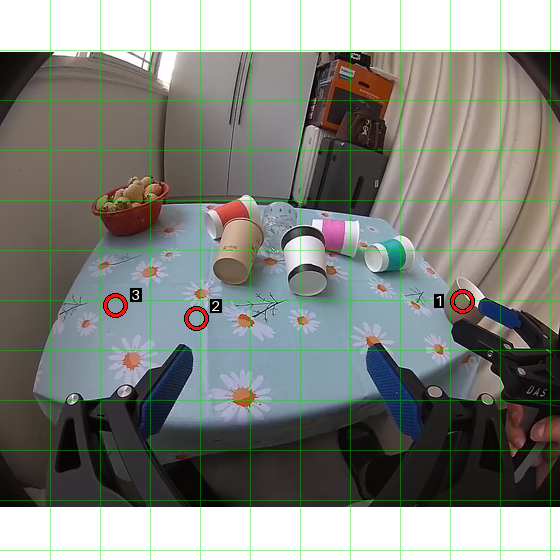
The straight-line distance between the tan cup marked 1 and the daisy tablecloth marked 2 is 43.7 cm.
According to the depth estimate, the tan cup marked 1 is 29.1 cm from the camera.
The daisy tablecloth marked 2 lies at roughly 25.6 cm from the camera.
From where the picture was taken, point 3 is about 23.9 cm away.
